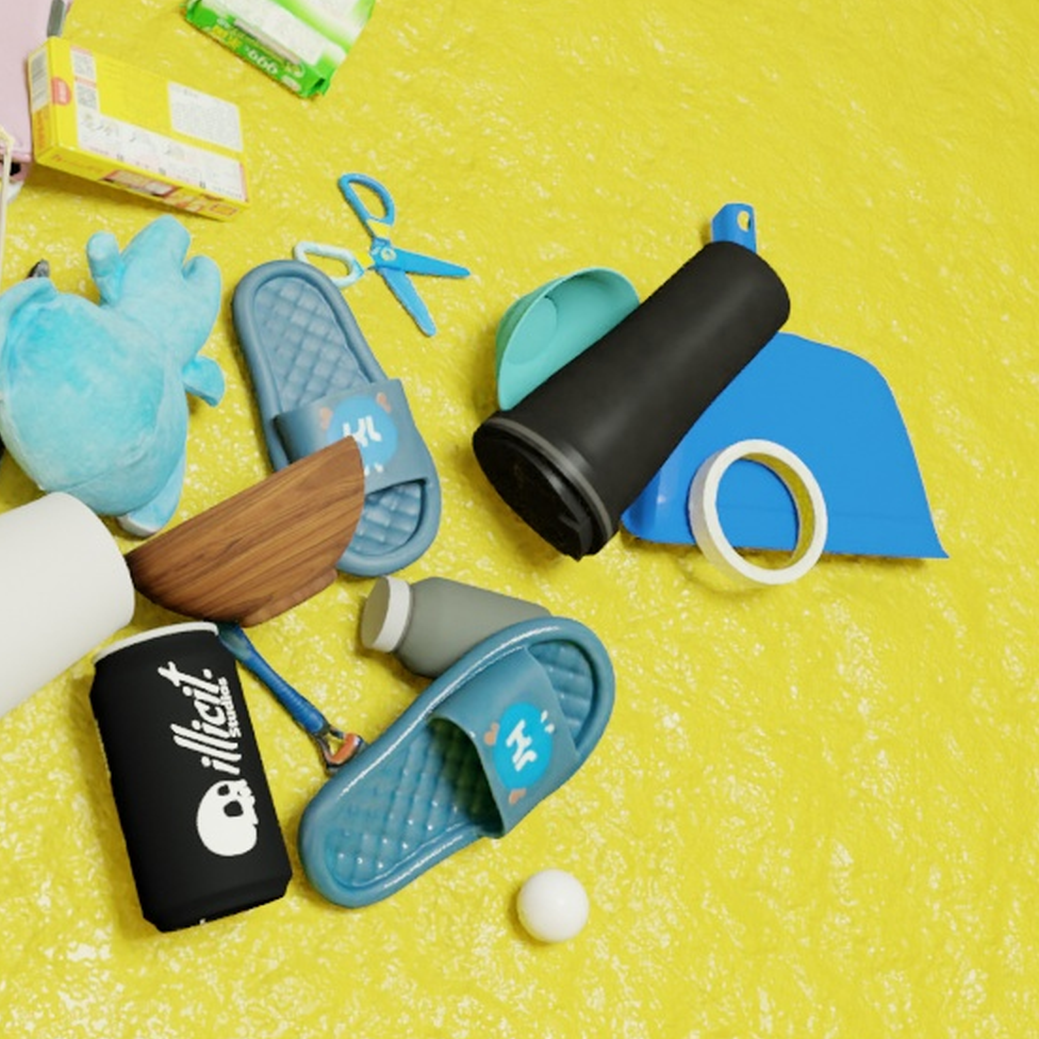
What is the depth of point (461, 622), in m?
0.987
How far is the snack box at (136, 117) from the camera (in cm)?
106.1
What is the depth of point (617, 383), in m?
1.029
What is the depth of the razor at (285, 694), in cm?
98.3
